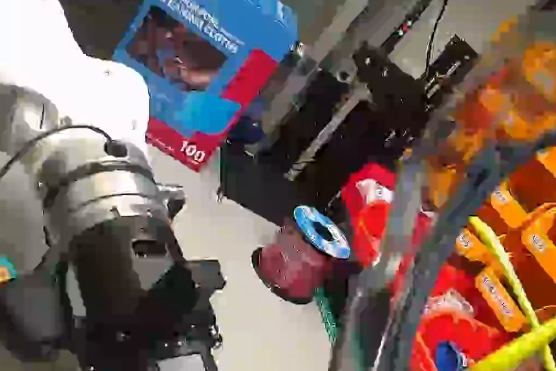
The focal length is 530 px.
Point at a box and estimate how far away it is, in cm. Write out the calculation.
Pixel: (206, 37)
Edges: (137, 11), (252, 98)
Apparent span = sqrt((252 - 137)^2 + (98 - 11)^2) = 144 px
Actual span: about 17.5 cm
Depth = focal length * actual span / apparent span = 530 * 17.5 / 144 = 64.4 cm
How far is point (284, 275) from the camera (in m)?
0.664
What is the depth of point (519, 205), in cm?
65.9
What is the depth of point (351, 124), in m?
0.908
